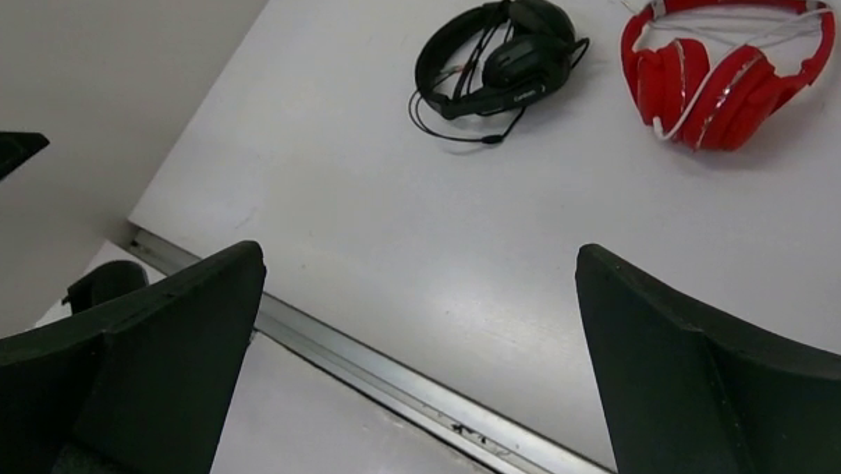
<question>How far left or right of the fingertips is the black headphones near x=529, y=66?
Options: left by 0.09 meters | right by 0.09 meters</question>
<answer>right by 0.09 meters</answer>
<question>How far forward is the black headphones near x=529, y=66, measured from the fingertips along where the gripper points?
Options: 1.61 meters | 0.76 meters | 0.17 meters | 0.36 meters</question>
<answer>0.36 meters</answer>
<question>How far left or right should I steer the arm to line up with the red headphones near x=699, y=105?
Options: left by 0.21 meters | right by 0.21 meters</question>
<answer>right by 0.21 meters</answer>
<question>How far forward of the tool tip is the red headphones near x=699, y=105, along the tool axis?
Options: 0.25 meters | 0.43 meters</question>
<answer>0.25 meters</answer>
